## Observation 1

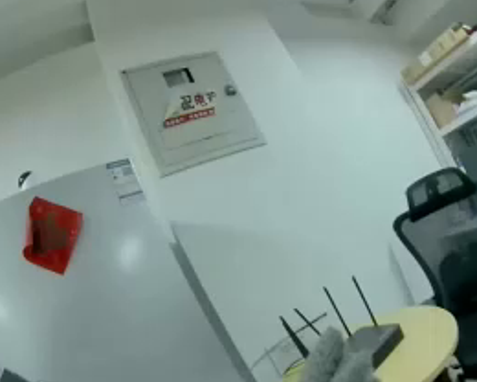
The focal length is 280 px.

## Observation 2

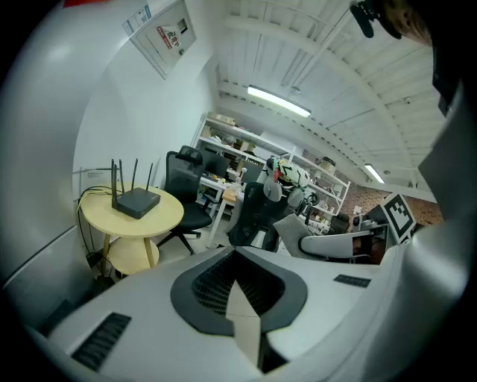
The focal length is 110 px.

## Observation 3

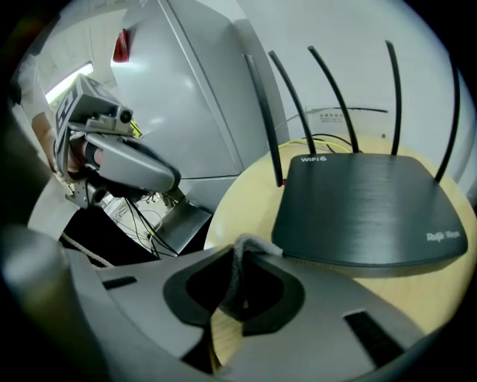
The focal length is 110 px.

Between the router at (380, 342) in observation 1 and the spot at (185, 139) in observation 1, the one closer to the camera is the router at (380, 342) in observation 1.
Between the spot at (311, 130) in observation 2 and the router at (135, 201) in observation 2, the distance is 394.3 cm.
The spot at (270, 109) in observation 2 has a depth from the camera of 259.4 cm.
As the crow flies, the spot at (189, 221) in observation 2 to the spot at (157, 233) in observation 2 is 65.3 cm.
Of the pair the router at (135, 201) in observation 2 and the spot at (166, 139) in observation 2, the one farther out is the spot at (166, 139) in observation 2.
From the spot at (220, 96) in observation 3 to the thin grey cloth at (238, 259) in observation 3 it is 38.3 cm.
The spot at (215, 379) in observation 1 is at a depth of 59.9 cm.
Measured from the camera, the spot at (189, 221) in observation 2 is 102.5 cm away.
